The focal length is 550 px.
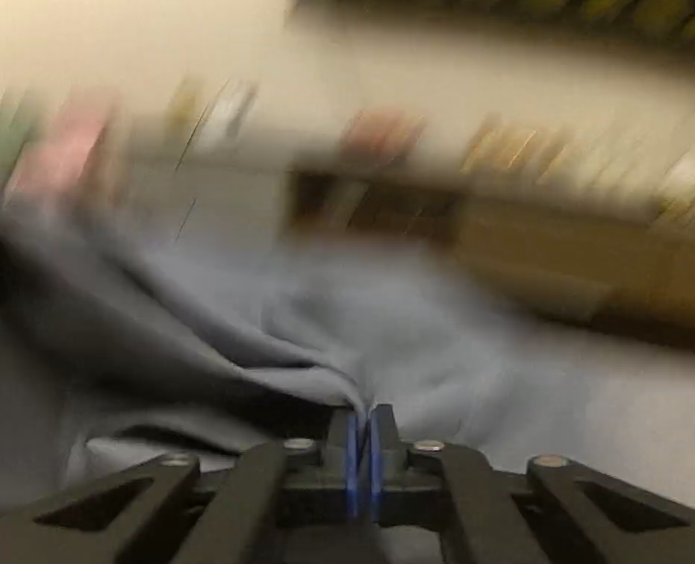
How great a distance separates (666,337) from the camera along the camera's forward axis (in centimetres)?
145.4

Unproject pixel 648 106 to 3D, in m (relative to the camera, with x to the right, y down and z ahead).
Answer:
(0.958, -0.566, 1.527)

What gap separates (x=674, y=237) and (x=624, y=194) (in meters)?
0.231

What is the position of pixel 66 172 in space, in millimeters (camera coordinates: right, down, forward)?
(-1140, -444, 2021)

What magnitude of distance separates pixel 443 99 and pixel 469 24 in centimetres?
27.4

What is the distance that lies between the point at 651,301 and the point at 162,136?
157.8 cm

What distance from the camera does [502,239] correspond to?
4.782 feet

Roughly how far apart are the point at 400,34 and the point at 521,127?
50.1 cm

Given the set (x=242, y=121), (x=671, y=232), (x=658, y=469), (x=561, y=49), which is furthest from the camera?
(x=242, y=121)

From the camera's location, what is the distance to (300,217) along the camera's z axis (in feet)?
5.643

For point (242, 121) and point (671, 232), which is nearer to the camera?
point (671, 232)

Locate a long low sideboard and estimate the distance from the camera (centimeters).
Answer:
(619, 256), 136.3 centimeters

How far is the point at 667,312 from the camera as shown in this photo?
1.364 meters

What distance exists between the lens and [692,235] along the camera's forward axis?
1.287 meters

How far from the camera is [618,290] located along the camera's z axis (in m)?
1.392

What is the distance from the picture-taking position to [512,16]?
1494 millimetres

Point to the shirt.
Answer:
[119, 353]

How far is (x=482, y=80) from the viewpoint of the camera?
5.507 ft

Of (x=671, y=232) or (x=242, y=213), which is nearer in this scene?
(x=671, y=232)
